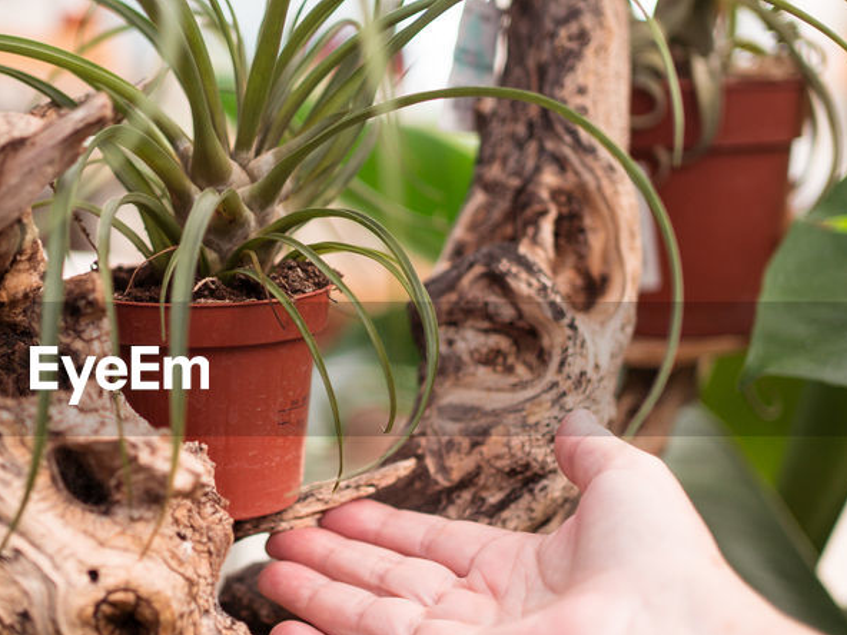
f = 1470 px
- true length of the terracotta pot located at 718,206: 107 millimeters.
- depth of the terracotta pot located at 718,206: 589 millimeters.
